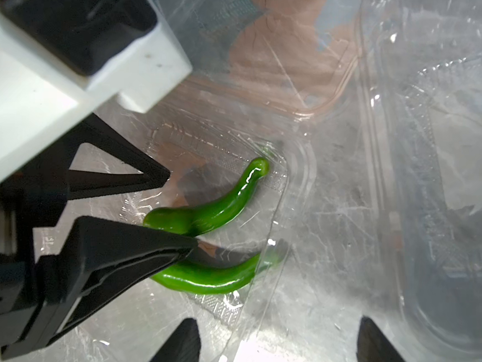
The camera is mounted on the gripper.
In the left-right direction, how far is the curved pepper at <188, 277> from the fingers?
a: left: 59 millimetres b: right: 59 millimetres
a
Could you estimate how far the curved pepper at <188, 277> is from the camera?
a: 187 millimetres b: 315 millimetres c: 529 millimetres d: 111 millimetres
a
